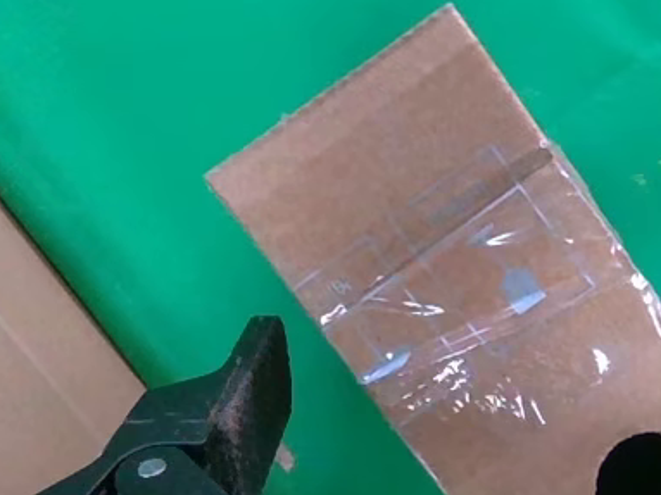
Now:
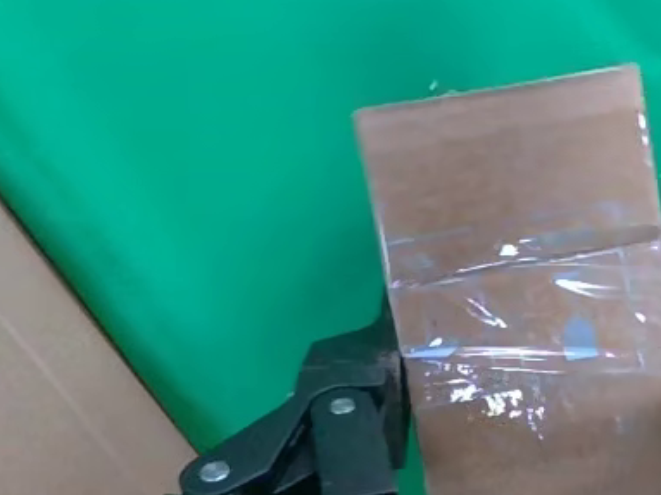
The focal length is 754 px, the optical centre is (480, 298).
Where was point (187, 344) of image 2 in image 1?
[182, 335]
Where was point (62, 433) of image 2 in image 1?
[54, 427]
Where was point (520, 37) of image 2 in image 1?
[516, 22]
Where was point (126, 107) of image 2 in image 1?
[118, 97]
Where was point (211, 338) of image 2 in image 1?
[206, 330]
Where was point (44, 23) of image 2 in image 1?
[33, 11]
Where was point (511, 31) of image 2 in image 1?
[507, 17]
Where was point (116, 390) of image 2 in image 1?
[110, 383]
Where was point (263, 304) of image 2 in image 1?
[258, 295]
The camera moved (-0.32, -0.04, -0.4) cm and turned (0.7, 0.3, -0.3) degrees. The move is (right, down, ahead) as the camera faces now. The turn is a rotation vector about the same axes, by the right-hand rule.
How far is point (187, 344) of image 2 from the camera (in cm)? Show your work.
Same point in image 1: (182, 335)
Lens distortion: small
With the camera's turn undone = (182, 335) rotated by (-0.7, -0.3, 0.3) degrees = (177, 343)
Shift in x = 177 - 187 = -10 px
Pixels from centre = 177 - 480 = -303 px
Depth = (focal length * move right - pixels from centre * move ahead) / shift = (754 * (-0.32) - (-303) * (-0.4)) / (-10) = (-241.28 - 121.2) / (-10) = -362.48 / (-10) = 36.2 cm
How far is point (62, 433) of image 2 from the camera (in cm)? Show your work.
Same point in image 1: (54, 427)
Lens distortion: small
With the camera's turn undone = (54, 427) rotated by (-0.7, -0.3, 0.3) degrees = (47, 435)
Shift in x = 47 - 62 = -15 px
Pixels from centre = 47 - 480 = -433 px
Depth = (focal length * move right - pixels from centre * move ahead) / shift = (754 * (-0.32) - (-433) * (-0.4)) / (-15) = (-241.28 - 173.2) / (-15) = -414.48 / (-15) = 27.6 cm
